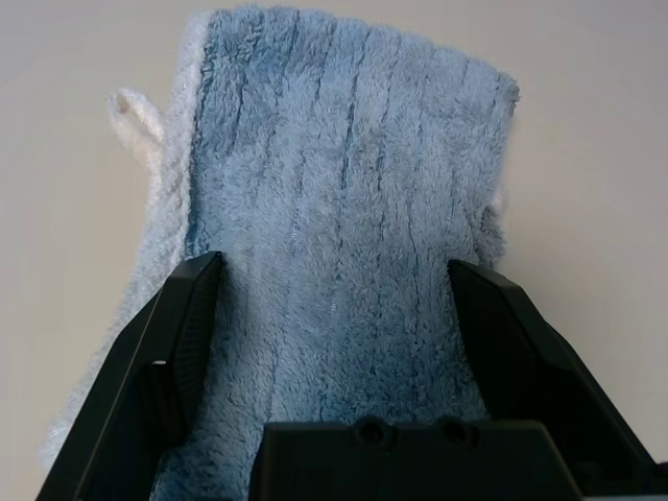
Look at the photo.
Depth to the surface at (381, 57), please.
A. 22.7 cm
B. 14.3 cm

B. 14.3 cm

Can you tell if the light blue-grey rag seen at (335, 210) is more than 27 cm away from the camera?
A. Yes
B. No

B. No

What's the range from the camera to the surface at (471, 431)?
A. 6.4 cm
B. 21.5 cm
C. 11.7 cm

A. 6.4 cm

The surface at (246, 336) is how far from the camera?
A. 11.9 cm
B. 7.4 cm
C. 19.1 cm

A. 11.9 cm

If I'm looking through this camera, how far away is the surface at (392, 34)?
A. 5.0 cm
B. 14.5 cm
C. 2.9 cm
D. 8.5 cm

B. 14.5 cm

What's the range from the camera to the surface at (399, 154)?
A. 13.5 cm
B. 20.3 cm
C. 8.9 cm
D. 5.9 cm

A. 13.5 cm

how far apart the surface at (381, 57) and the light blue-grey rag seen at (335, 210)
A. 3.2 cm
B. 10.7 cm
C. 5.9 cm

C. 5.9 cm

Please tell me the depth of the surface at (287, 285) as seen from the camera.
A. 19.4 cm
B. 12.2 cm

B. 12.2 cm

